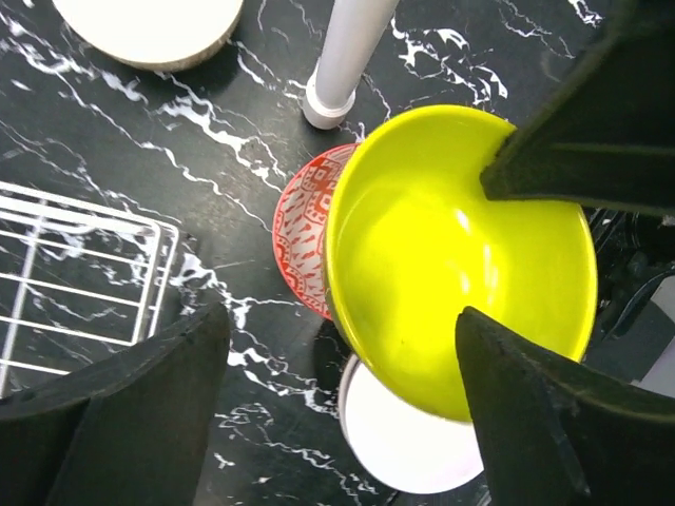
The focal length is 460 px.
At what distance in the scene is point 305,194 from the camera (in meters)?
0.308

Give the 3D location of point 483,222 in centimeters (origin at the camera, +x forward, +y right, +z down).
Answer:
(20.5, 6.6, -1.4)

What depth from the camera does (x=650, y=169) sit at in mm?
144

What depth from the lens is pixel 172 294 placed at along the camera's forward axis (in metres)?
0.343

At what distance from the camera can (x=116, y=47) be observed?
27.3cm

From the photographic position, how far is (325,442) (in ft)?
1.190

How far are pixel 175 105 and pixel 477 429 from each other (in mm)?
309

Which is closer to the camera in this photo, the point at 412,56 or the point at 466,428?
the point at 466,428

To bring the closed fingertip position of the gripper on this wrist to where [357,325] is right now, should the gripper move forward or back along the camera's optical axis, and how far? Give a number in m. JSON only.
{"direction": "forward", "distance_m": 0.027}

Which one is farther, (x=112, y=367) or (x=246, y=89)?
(x=246, y=89)

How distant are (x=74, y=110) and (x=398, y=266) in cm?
27.4

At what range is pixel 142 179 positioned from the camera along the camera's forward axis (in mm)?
337

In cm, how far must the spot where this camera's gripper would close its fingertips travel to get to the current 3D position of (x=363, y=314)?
3.4

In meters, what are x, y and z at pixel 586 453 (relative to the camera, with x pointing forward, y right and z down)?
(0.069, 0.039, 0.031)

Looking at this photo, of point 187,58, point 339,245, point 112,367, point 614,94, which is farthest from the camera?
point 187,58

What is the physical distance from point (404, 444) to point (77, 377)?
0.242 meters

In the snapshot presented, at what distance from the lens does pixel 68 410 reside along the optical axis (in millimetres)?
66

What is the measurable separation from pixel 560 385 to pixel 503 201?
0.430 feet

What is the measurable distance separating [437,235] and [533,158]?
0.176 ft

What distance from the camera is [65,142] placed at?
0.329 meters

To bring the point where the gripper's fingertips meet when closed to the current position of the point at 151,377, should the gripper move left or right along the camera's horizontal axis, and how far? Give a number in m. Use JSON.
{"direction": "left", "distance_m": 0.039}

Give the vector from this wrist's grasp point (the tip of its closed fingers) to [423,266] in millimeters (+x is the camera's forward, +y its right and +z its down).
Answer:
(54, 37, -13)

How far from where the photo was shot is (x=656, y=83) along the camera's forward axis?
0.420ft

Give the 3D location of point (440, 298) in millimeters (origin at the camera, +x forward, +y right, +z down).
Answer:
(202, 46, 20)

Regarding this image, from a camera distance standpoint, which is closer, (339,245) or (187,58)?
(339,245)

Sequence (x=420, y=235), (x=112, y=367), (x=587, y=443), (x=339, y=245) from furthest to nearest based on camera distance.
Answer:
(x=420, y=235) → (x=339, y=245) → (x=112, y=367) → (x=587, y=443)

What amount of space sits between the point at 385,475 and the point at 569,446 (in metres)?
0.239
